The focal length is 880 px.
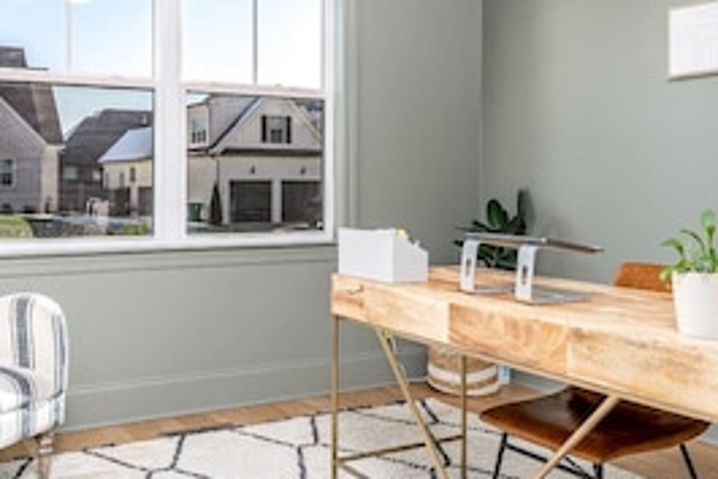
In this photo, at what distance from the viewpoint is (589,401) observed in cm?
262

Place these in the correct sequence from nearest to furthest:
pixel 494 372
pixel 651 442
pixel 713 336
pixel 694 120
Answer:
pixel 713 336, pixel 651 442, pixel 694 120, pixel 494 372

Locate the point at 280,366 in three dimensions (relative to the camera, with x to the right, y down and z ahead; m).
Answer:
(-0.39, 0.61, 4.34)

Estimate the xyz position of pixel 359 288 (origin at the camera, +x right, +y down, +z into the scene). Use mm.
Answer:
(-4, 149, 2803)

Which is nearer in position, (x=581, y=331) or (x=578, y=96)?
(x=581, y=331)

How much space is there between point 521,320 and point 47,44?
8.56 feet

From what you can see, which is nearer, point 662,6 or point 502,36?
point 662,6

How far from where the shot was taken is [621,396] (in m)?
1.84

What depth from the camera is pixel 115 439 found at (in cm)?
366

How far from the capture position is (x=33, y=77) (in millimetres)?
3711

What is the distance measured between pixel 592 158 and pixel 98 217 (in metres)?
2.34

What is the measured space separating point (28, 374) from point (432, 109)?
8.40 feet

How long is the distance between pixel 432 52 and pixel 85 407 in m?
2.52

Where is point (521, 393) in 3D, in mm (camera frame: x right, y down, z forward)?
(810, 767, 4519)

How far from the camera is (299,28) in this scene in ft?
14.5

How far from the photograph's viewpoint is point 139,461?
11.1 feet

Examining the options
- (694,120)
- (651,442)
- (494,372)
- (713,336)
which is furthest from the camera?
(494,372)

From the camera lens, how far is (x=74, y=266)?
148 inches

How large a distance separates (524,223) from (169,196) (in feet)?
5.99

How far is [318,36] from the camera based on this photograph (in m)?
4.49

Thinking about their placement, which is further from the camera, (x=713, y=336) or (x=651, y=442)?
(x=651, y=442)

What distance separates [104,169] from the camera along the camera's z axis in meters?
3.94

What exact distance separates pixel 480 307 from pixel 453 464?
129 cm
